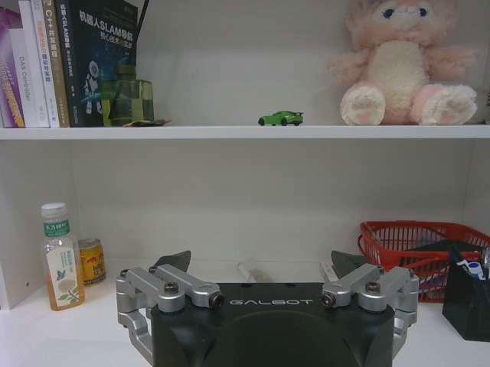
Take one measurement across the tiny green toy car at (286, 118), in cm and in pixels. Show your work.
Real span ≈ 7.3 cm
Opposite edges: (260, 118), (302, 118)
Span in the image = 302 − 260 = 42 px
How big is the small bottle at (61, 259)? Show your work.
Real span ≈ 20.3 cm
Opposite edges: (53, 203), (68, 307)
Span in the image = √((68 − 53)² + (307 − 203)²) = 105 px
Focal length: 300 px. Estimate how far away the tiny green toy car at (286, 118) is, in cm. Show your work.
Distance = focal length × real span ÷ span in the image = 300 × 7.3 ÷ 42 = 52.1 cm
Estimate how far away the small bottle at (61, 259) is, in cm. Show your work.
Distance = focal length × real span ÷ span in the image = 300 × 20.3 ÷ 105 = 58.0 cm
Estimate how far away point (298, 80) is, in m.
0.672
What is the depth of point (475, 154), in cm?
66.7
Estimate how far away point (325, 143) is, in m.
0.696
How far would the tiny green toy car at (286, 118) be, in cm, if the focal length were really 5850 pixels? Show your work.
Distance = focal length × real span ÷ span in the image = 5850 × 7.3 ÷ 42 = 1016.8 cm
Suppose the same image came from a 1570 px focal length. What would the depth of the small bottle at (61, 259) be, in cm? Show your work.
Distance = focal length × real span ÷ span in the image = 1570 × 20.3 ÷ 105 = 303.5 cm
